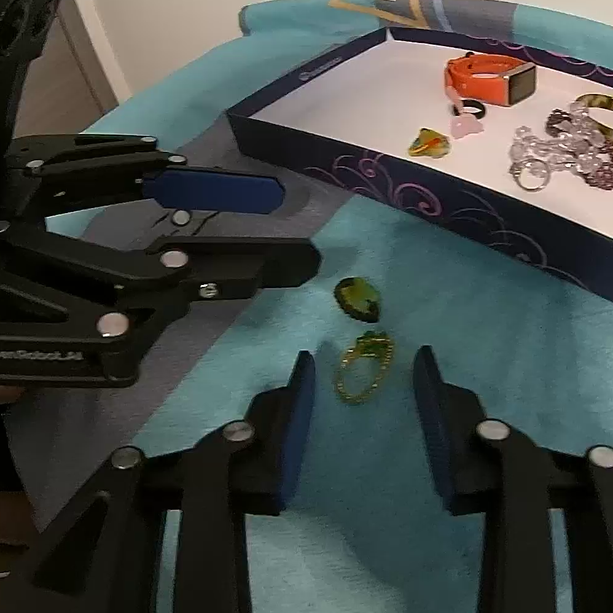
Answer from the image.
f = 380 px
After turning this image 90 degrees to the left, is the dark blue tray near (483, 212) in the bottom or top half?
top
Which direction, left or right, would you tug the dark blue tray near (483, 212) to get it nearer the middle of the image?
left
